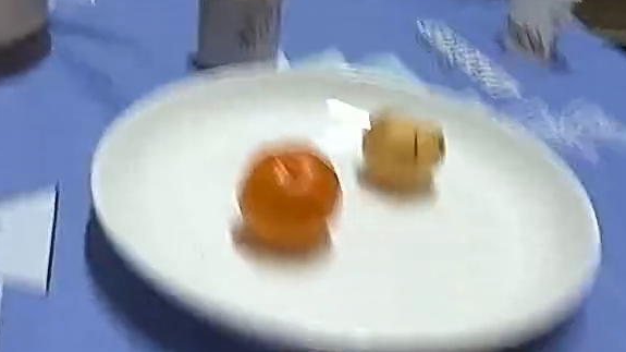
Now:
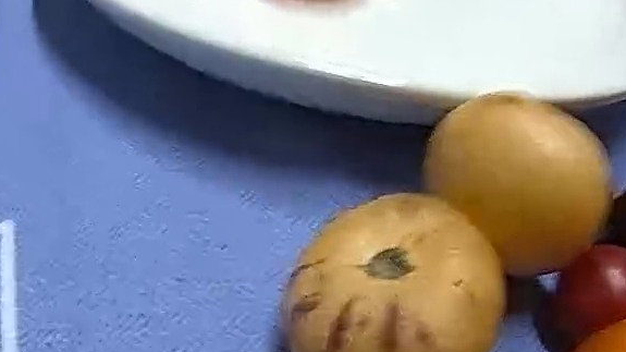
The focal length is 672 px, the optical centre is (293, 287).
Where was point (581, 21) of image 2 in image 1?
[517, 262]
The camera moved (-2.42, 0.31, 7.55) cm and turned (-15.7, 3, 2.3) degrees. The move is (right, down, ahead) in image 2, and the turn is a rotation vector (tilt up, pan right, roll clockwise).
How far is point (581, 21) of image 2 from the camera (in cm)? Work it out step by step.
Match in image 1: (517, 262)
Lens distortion: too large to triangulate
Depth by eye ≈ 24.5 cm
